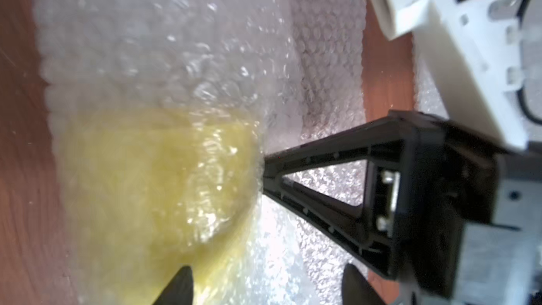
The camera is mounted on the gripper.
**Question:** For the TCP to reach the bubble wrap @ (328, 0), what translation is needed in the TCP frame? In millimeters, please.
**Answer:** right by 46 mm / up by 75 mm / forward by 166 mm

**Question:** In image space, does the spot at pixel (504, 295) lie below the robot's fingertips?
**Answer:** yes

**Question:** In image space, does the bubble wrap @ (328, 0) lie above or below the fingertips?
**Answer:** above

